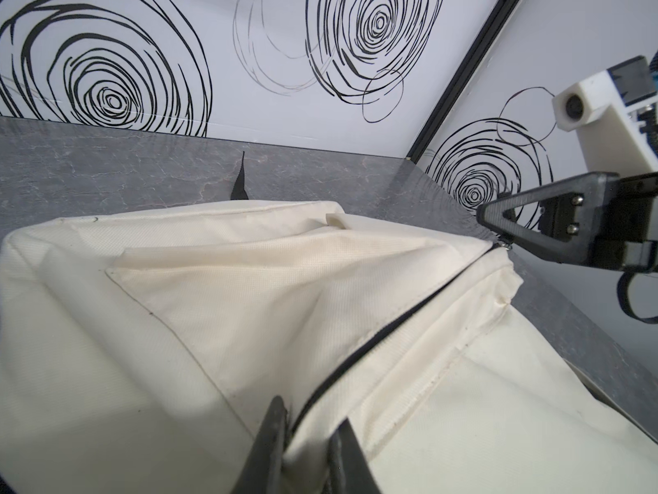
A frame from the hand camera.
Judging by eye, point x=328, y=85 is 59.2 cm from the camera.
Judging by eye, point x=6, y=57 is 32.2 cm from the camera.
Judging by eye, point x=44, y=34 is 33.0 cm from the camera.
Judging by eye, point x=216, y=106 is 49.7 cm from the camera.
Judging by eye, point x=283, y=131 is 60.0 cm from the camera.
Judging by eye, point x=602, y=208 is 22.6 cm from the camera.
In this image, the depth of point x=119, y=35 is roughly 37.0 cm.
